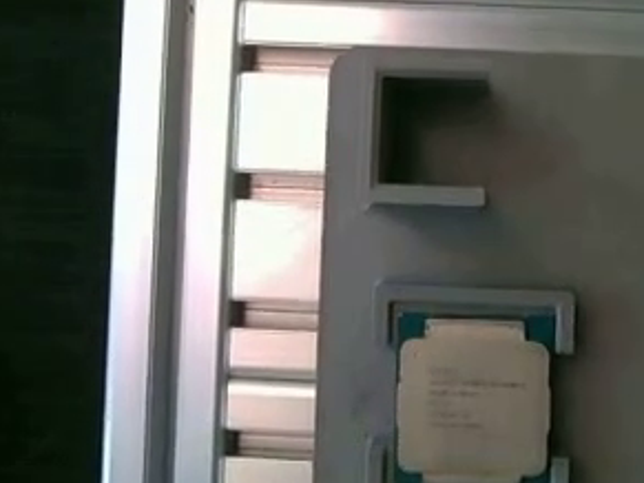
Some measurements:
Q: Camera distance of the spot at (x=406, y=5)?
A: 267 mm
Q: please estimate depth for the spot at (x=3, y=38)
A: 1169 mm
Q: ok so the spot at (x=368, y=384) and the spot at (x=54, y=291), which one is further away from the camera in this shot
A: the spot at (x=54, y=291)
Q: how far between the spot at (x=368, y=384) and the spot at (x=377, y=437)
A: 16 mm
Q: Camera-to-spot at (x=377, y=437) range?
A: 265 mm
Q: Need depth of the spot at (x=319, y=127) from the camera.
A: 272 mm
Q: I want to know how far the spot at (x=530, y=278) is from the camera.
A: 259 mm
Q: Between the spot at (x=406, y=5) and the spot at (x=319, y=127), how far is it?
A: 46 mm
